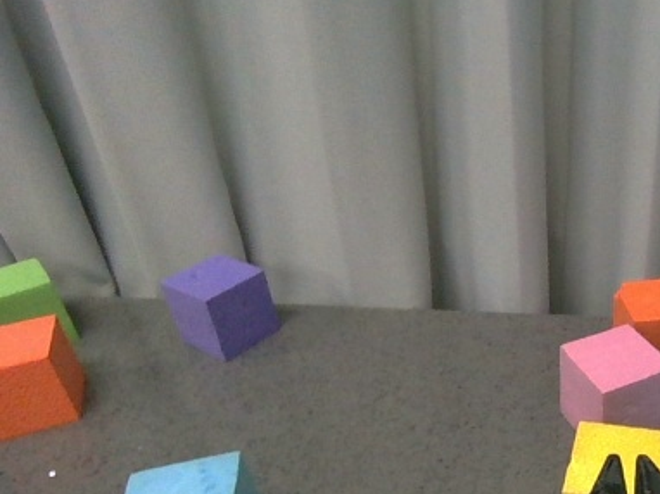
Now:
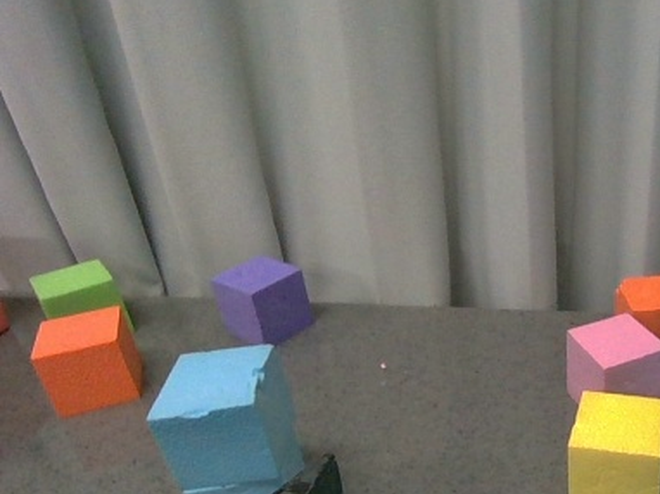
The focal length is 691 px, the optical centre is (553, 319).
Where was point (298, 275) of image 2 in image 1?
[260, 277]
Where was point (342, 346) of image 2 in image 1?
[311, 356]
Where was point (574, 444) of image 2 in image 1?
[570, 489]
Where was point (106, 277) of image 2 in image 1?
[43, 279]
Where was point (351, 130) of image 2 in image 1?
[316, 115]
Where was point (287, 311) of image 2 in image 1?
[248, 317]
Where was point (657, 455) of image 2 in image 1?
out of view
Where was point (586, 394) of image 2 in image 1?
[583, 425]
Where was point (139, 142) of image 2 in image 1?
[78, 127]
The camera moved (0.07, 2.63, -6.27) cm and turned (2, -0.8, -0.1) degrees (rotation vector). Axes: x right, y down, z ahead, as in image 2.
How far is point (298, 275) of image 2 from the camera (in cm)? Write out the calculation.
In image 1: (260, 277)
Lens distortion: small
With the camera's turn undone = (260, 277) rotated by (-2, 0.8, 0.1) degrees = (272, 301)
Disparity in x = 272 - 298 = -26 px
Pixels from centre = 272 - 553 = -281 px
Depth = (focal length * move right - pixels from centre * move ahead) / disparity = (691 * 0.07 - (-281) * (-6.27)) / (-26) = (48.37 - 1761.87) / (-26) = -1713.5 / (-26) = 65.9 cm
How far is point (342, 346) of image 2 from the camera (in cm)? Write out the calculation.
In image 1: (311, 356)
Lens distortion: small
With the camera's turn undone = (311, 356) rotated by (-2, 0.8, 0.1) degrees = (321, 380)
Disparity in y = 380 - 346 = 34 px
Pixels from centre = 380 - 319 = 61 px
Depth = (focal length * move down - pixels from centre * move ahead) / disparity = (691 * 2.63 - 61 * (-6.27)) / 34 = (1817.33 - (-382.47)) / 34 = 2199.8 / 34 = 64.7 cm
